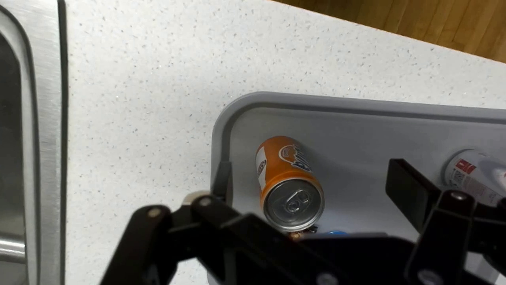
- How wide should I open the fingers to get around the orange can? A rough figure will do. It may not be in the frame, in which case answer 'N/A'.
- 0.05 metres
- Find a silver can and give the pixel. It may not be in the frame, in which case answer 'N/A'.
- column 476, row 178
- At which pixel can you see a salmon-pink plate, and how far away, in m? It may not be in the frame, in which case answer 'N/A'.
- N/A
